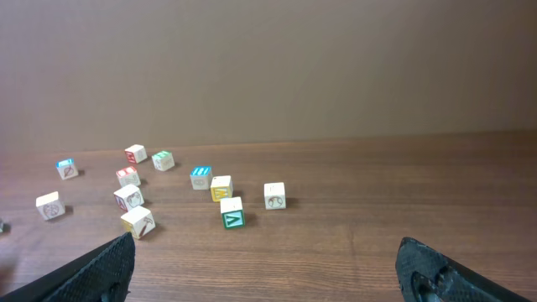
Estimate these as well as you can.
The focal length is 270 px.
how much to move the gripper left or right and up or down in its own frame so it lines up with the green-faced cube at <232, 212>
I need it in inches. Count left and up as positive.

[+1.9, -6.3]

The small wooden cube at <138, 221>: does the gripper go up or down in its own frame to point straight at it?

down

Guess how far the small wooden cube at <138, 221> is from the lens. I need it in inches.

14.5

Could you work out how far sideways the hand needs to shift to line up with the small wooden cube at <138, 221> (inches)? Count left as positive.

+6.9

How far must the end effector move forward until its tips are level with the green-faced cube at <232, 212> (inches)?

9.0

